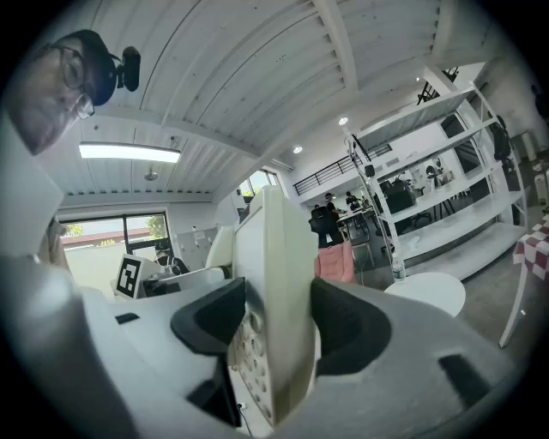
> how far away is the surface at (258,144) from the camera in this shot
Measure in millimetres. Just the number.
2204
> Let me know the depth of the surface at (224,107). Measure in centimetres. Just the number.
126.5
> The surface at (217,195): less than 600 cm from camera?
yes
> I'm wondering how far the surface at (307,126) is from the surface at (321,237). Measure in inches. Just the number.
76.5
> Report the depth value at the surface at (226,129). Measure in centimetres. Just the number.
163.1
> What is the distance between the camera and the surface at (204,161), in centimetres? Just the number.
208.3
